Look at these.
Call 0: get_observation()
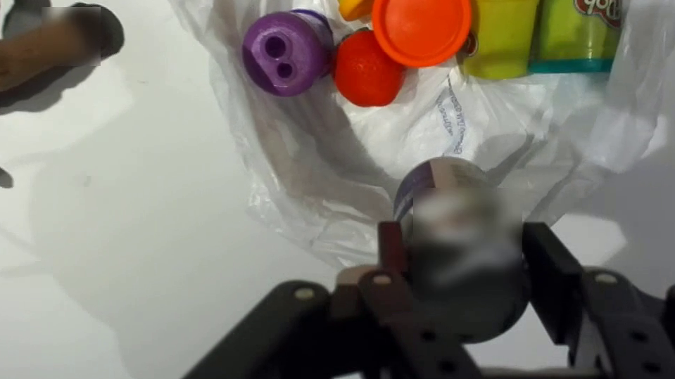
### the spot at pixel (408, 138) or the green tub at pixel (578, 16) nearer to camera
the green tub at pixel (578, 16)

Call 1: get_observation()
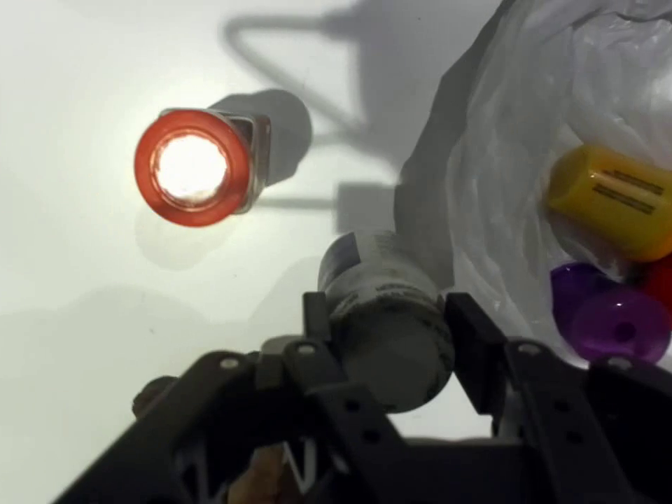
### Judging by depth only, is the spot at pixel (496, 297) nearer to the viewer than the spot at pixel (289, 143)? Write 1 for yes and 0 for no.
1

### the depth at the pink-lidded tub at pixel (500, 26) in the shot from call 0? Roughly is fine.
10 in

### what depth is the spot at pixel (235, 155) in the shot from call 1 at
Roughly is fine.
7 in

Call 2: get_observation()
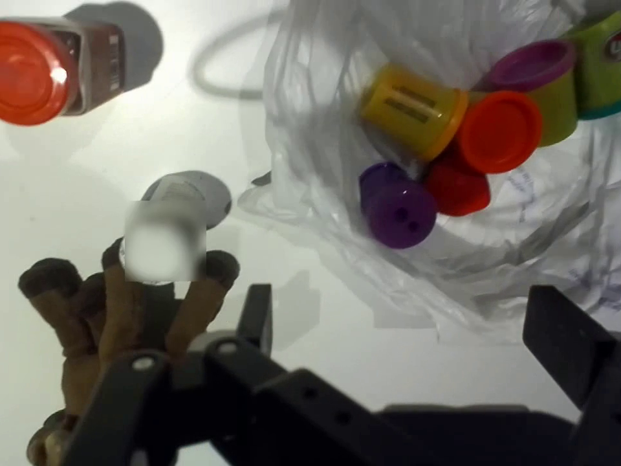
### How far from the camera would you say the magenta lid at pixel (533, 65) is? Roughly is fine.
12 in

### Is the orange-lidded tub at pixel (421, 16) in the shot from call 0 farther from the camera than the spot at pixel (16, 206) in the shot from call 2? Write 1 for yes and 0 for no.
0

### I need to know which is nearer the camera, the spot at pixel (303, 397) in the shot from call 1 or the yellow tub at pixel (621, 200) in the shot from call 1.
the spot at pixel (303, 397) in the shot from call 1

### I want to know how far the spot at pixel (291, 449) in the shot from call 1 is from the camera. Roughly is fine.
5 in

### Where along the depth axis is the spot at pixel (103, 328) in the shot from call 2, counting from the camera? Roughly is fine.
13 in

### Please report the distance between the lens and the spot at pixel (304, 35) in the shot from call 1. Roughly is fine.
11 in

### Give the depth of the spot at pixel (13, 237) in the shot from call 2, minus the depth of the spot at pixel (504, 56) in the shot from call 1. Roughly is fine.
5 in

